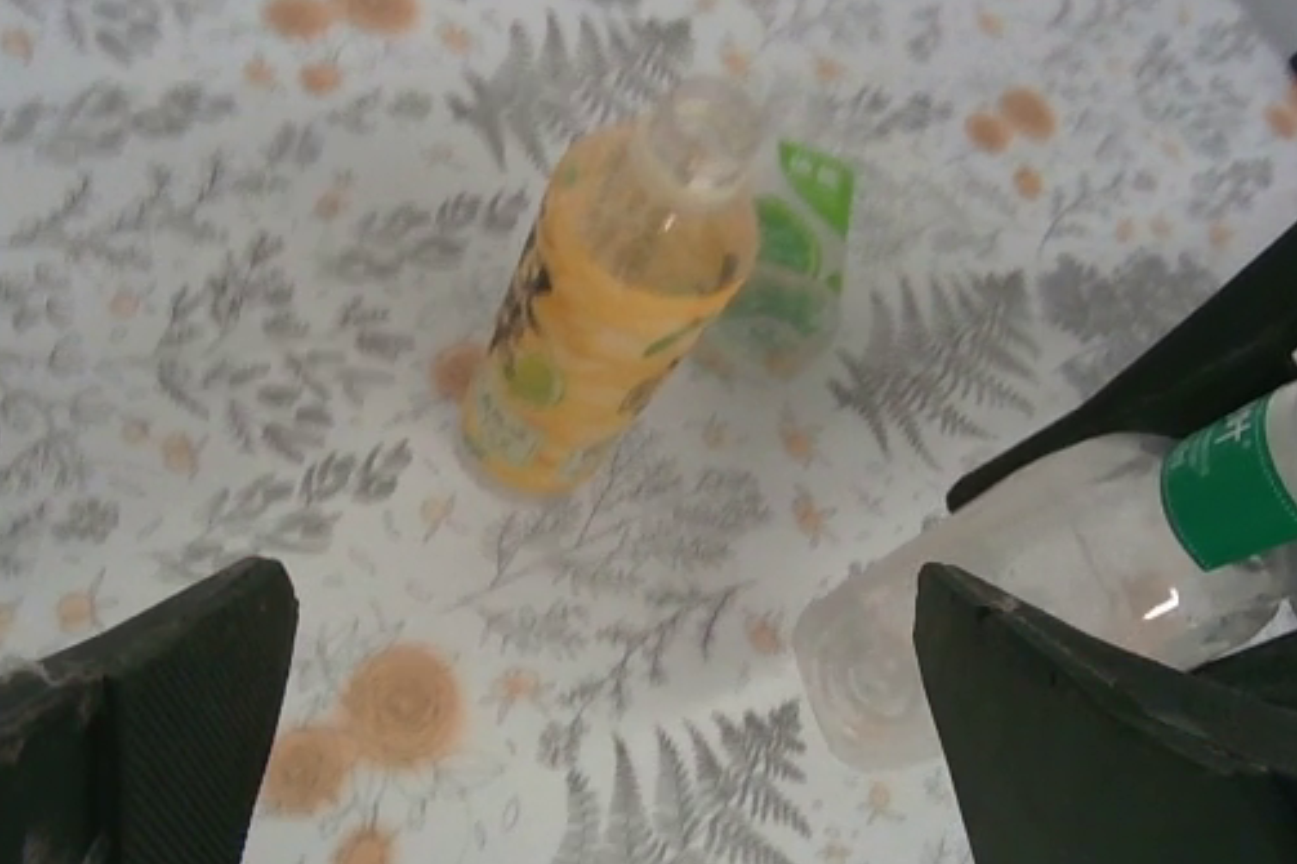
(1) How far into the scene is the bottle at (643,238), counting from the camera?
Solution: Close to 26.4 cm.
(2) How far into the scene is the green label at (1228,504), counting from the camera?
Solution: Close to 20.9 cm.
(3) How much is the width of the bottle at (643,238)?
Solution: 5.8 cm or so.
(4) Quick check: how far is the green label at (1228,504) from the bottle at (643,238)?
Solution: They're about 14.7 cm apart.
